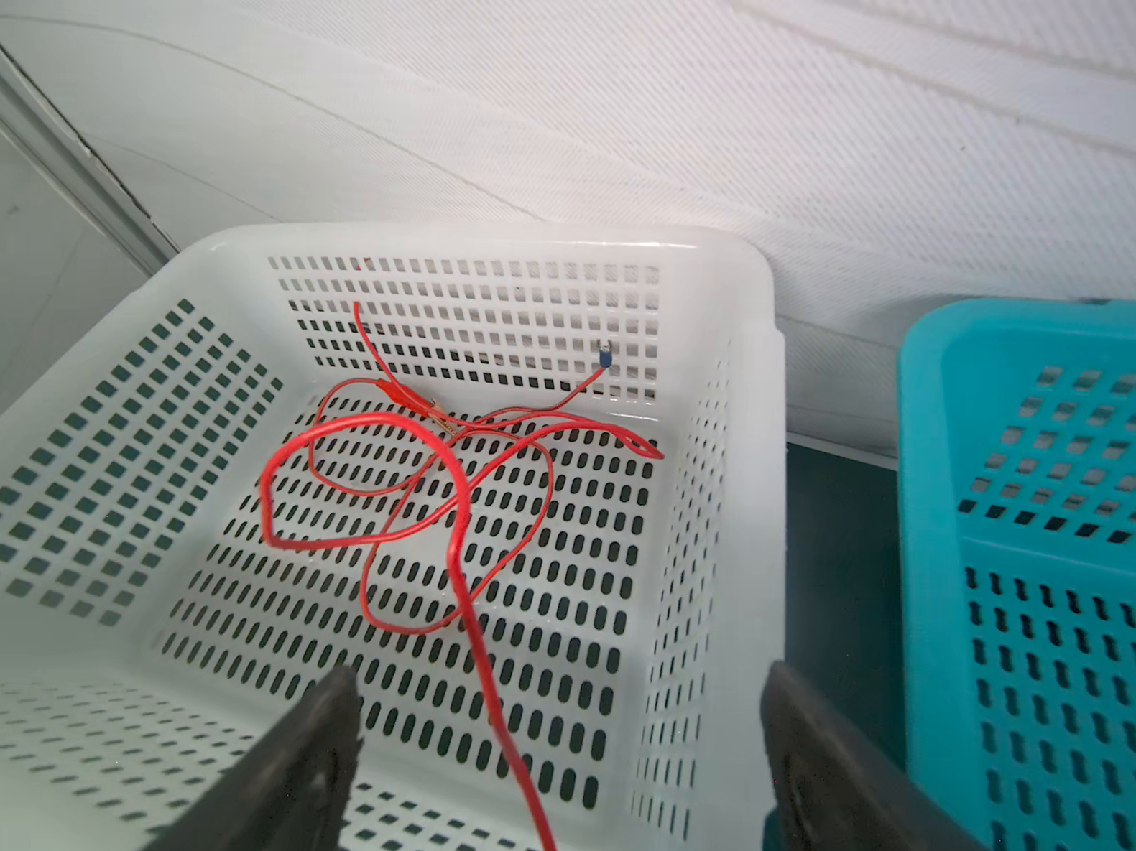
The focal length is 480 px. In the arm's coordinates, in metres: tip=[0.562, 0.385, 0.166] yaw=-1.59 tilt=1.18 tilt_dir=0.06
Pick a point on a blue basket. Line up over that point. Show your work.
Blue basket: pixel (1061, 405)
Going straight down, the gripper lands at: (612, 776)
Offset right in the picture ≈ 0.182 m
Offset up in the picture ≈ 0.098 m
Picture right, in the arm's axes = (cos(yaw), sin(yaw)) = (cos(-1.59), sin(-1.59)) = (-0.019, -1.000)
Picture up, in the arm's axes = (-sin(yaw), cos(yaw)) = (1.000, -0.019)
Move = offset right · picture right + offset up · picture up = 0.182 · (-0.019, -1.000) + 0.098 · (1.000, -0.019) = (0.095, -0.184) m
Target = tip + move = (0.562, 0.385) + (0.095, -0.184) = (0.657, 0.201) m
Distance to move = √(0.095² + (-0.184)²) = 0.207 m
Lined up to begin with (within 0.02 m)? 0.207 ≥ 0.02, so no
